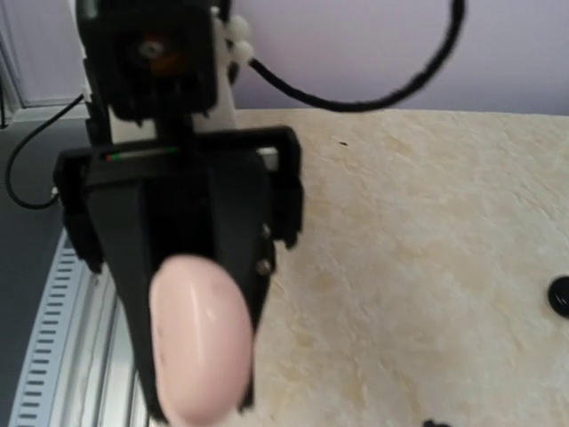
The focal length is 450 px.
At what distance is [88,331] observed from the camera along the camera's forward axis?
420 mm

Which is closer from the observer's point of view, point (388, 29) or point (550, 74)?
point (388, 29)

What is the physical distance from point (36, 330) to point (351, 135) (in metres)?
0.475

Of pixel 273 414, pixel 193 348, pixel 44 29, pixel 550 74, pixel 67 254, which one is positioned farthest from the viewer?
pixel 550 74

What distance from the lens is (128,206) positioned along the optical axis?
0.496 ft

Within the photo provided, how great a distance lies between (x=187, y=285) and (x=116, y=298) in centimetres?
37.3

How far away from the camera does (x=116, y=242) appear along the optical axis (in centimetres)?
14.5

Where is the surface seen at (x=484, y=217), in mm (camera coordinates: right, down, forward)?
(256, 5, 540)

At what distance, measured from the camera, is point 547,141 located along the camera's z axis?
657 mm

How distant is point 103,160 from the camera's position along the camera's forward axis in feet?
0.555

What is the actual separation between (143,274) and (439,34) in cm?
66.4

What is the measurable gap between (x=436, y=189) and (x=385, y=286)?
175 mm

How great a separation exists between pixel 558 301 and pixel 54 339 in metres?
0.523

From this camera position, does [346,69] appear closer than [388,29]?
No

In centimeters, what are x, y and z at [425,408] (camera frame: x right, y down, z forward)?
(13.1, 17.5, 37.8)

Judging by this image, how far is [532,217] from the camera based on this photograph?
54.2 cm

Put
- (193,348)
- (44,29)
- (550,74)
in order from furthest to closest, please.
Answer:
1. (550,74)
2. (44,29)
3. (193,348)

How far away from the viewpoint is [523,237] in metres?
0.518

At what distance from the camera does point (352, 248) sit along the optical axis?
503mm

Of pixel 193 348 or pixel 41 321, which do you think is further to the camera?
pixel 41 321

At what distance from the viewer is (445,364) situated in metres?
0.408

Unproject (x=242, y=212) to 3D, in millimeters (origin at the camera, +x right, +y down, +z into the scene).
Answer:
(-13, -1, 153)

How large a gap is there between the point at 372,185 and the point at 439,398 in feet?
0.922
